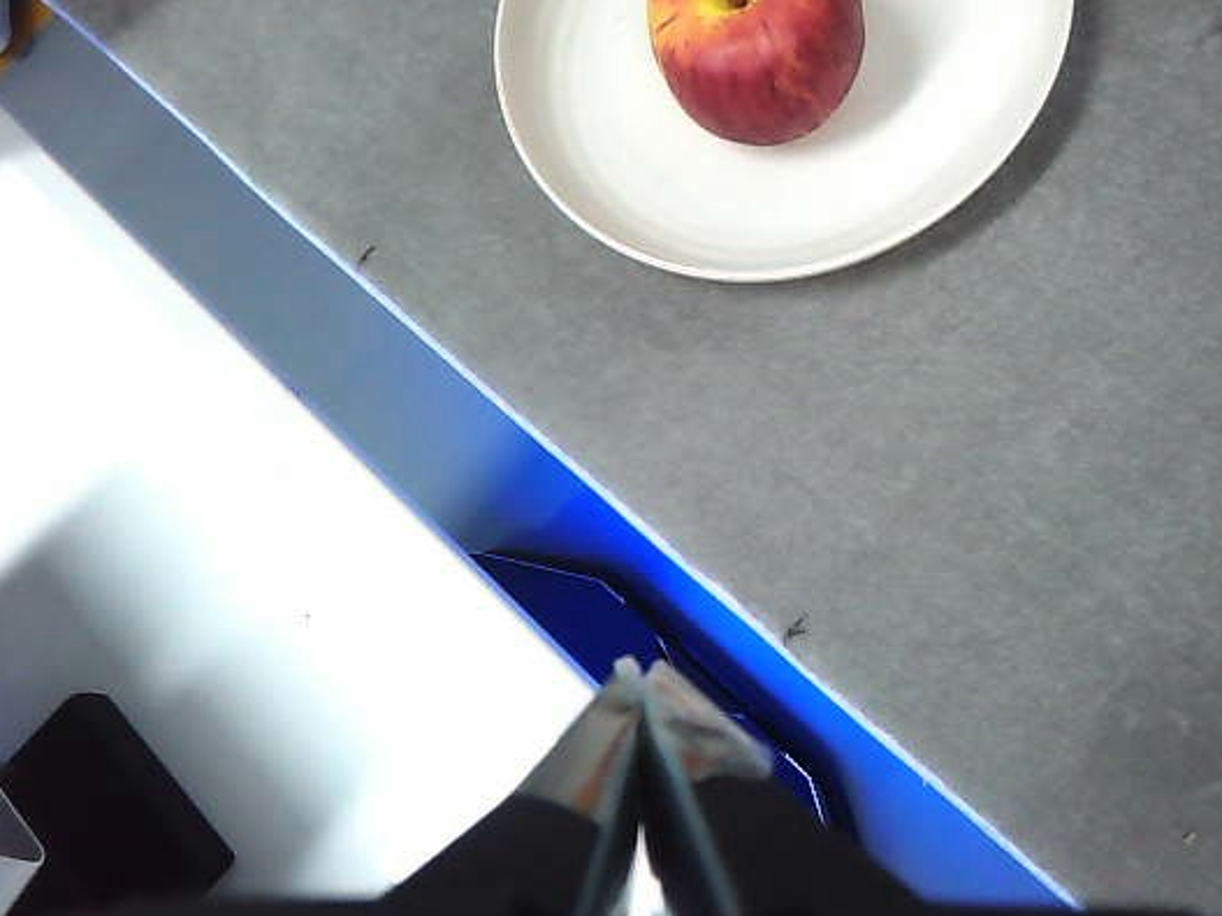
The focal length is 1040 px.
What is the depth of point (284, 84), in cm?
43.2
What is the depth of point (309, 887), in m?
0.363
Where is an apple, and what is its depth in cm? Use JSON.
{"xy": [752, 22], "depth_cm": 31.8}
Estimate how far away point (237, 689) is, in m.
0.380
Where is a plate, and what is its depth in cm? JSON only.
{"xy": [968, 17], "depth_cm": 36.8}
